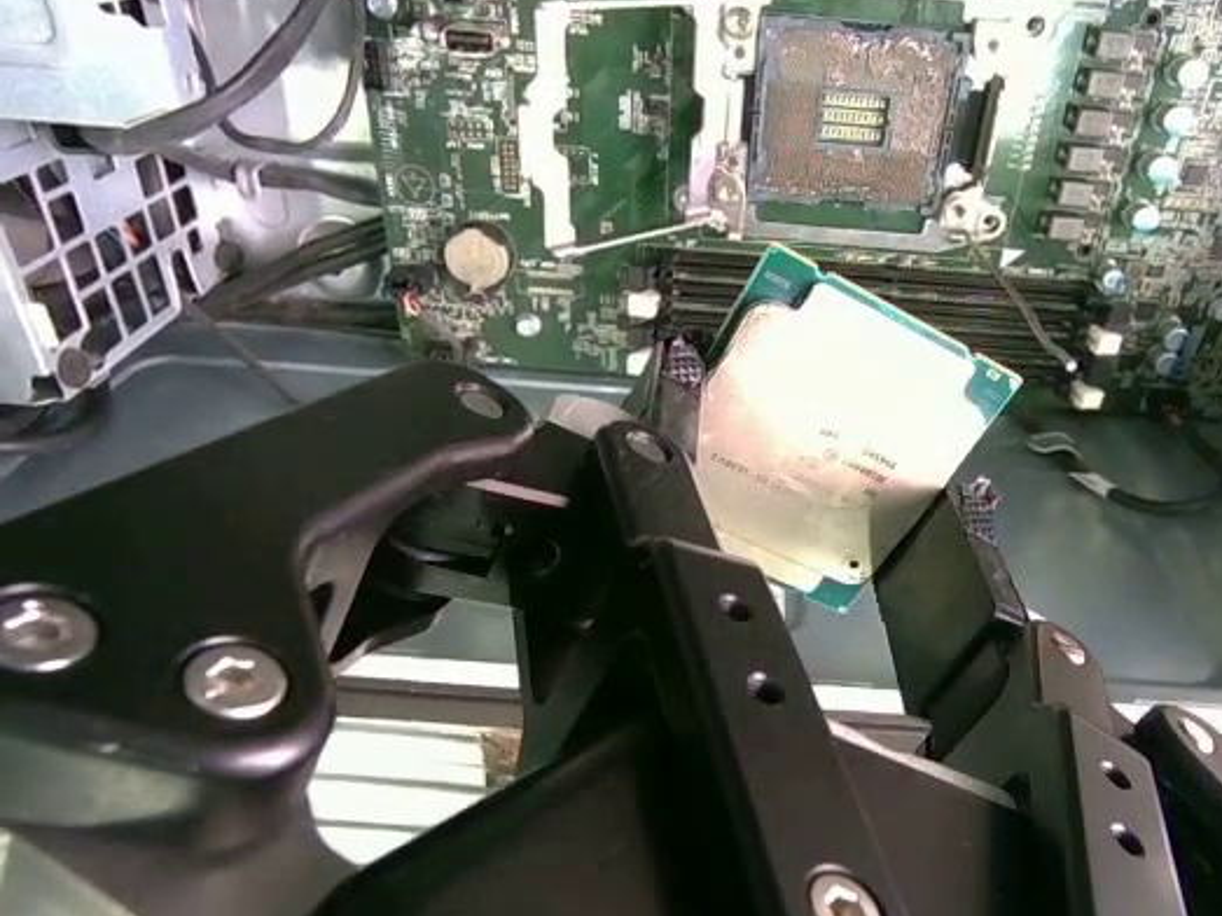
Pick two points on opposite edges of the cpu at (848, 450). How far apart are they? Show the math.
Real size ~ 4.3 cm
Endpoints: (709, 373), (933, 498)
Size in the image = sqrt((933 - 709)**2 + (498 - 373)**2) = 257 px
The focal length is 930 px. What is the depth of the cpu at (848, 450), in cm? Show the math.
Distance from the camera = focal length * real size / size in the image = 930 * 4.3 / 257 = 15.6 cm
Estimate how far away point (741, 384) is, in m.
0.144
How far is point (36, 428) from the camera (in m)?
0.255
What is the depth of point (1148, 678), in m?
0.225
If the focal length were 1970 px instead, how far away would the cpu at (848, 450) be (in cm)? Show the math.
Distance from the camera = focal length * real size / size in the image = 1970 * 4.3 / 257 = 33.0 cm
